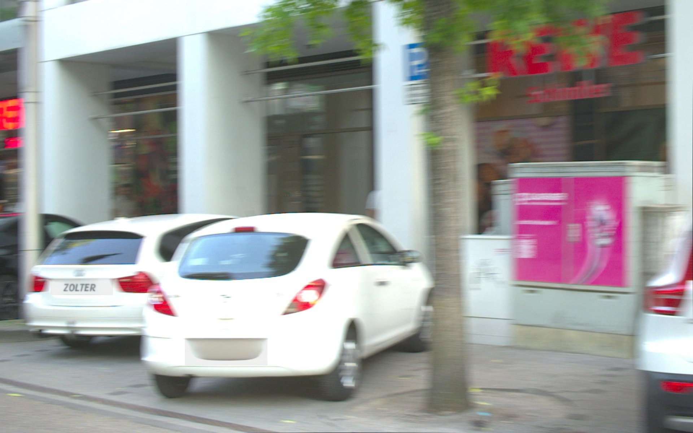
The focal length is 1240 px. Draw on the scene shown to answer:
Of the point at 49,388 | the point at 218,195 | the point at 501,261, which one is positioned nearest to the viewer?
the point at 49,388

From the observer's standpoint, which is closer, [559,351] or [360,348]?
[360,348]

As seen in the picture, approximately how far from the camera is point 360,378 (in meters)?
9.84

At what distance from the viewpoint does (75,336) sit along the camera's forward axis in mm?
12980

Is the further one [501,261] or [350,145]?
[350,145]

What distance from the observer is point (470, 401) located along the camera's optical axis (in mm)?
9155

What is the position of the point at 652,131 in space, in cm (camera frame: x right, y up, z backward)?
(406, 105, -1625)

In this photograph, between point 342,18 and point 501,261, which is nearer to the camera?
point 342,18

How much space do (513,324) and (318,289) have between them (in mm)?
3418

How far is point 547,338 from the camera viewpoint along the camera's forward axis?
39.4 ft

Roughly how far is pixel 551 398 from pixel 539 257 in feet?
8.42

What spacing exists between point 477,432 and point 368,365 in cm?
145

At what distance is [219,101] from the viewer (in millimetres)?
17150

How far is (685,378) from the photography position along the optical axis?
21.8 feet

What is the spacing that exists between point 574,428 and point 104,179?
1342 cm

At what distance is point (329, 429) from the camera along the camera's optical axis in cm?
886

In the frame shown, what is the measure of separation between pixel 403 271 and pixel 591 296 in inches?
72.1

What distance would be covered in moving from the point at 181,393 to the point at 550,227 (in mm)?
4018

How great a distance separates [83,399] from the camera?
10463 mm

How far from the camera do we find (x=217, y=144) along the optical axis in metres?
17.2

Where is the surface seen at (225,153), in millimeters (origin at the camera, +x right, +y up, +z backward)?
(-1660, 806, -17253)

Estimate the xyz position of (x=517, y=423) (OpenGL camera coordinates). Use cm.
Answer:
(129, -156, -916)

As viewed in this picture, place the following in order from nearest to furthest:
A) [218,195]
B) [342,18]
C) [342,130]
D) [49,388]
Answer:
[342,18]
[49,388]
[218,195]
[342,130]
